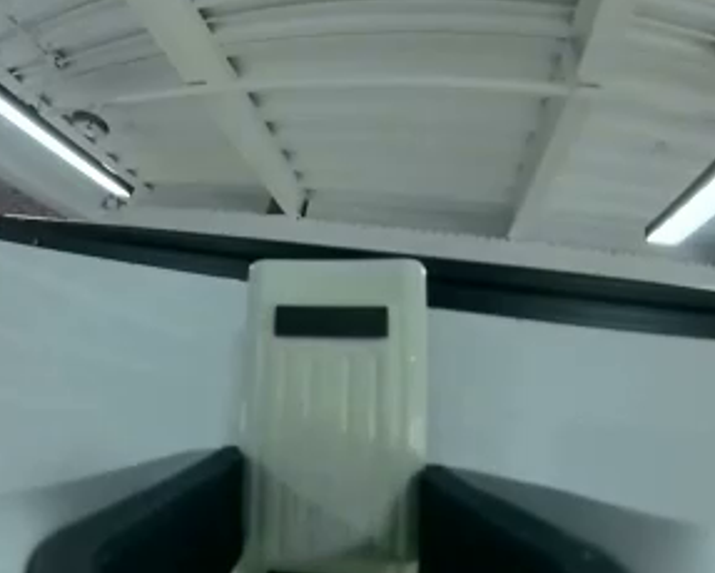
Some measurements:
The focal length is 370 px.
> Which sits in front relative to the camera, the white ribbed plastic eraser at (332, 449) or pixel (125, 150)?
the white ribbed plastic eraser at (332, 449)
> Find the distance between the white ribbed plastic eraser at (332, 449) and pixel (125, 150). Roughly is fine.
3.2 m
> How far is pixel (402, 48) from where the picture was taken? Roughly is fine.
1.4 m
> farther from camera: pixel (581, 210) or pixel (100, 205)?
pixel (100, 205)
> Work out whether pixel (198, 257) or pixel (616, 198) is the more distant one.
pixel (616, 198)
